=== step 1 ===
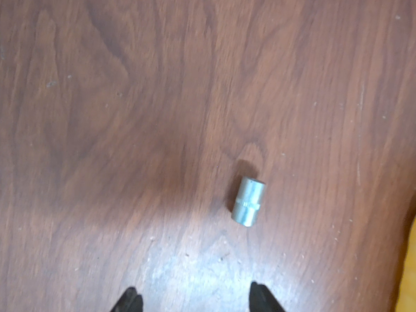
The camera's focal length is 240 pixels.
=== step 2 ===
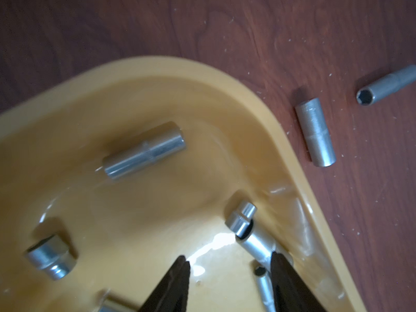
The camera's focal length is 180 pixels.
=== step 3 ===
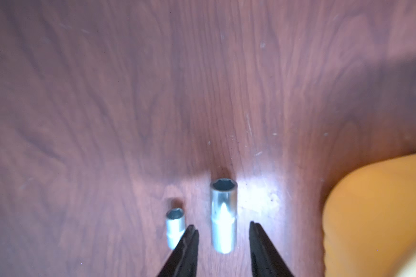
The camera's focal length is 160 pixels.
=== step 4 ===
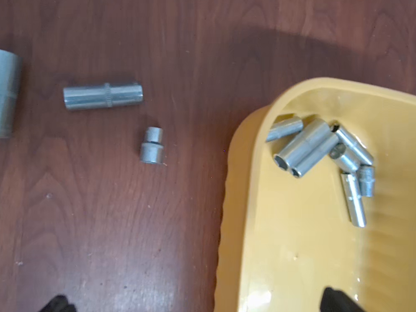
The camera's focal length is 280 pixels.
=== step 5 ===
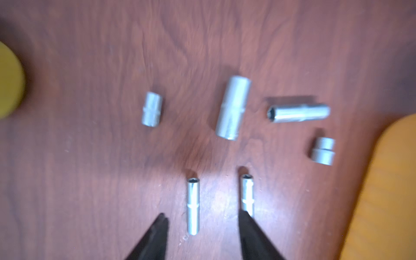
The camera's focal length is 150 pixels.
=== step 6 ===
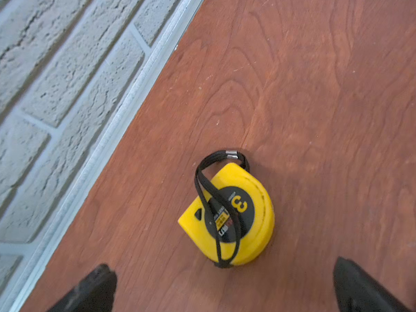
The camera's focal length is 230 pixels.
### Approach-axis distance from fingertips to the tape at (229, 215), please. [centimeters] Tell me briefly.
Approximately 4.9 centimeters.

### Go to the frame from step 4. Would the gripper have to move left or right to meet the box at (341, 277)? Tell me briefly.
Looks like right.

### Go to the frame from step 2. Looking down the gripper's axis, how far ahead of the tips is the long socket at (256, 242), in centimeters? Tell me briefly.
2.6 centimeters or so.

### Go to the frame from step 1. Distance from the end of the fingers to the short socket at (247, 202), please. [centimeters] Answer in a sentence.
The gap is 5.2 centimeters.

